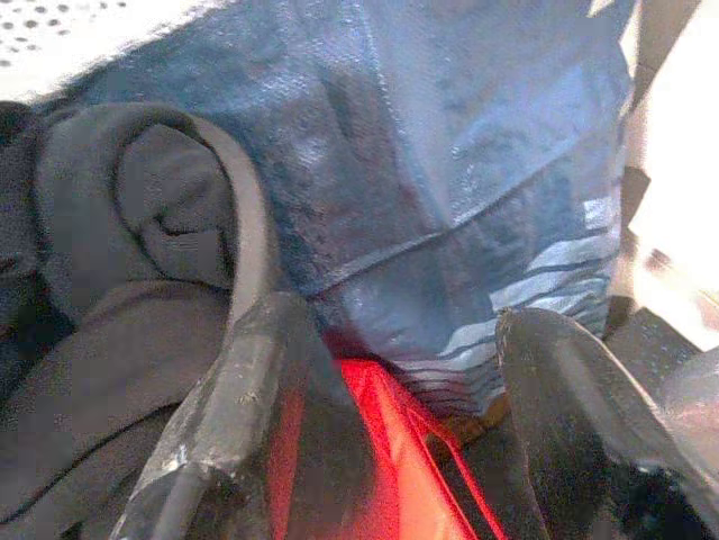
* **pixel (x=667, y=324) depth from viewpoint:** 87.4 centimetres
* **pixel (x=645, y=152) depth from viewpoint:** 54.9 centimetres
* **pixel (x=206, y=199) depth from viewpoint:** 16.7 centimetres
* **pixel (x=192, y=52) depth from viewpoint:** 22.5 centimetres
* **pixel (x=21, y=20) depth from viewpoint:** 18.6 centimetres
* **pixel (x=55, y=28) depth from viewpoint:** 19.2 centimetres
